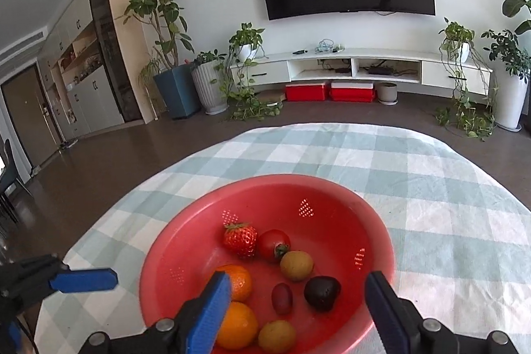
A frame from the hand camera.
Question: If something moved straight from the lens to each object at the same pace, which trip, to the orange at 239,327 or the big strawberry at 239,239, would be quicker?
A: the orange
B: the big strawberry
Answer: A

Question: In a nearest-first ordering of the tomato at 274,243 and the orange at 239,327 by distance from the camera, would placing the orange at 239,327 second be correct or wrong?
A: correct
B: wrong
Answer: B

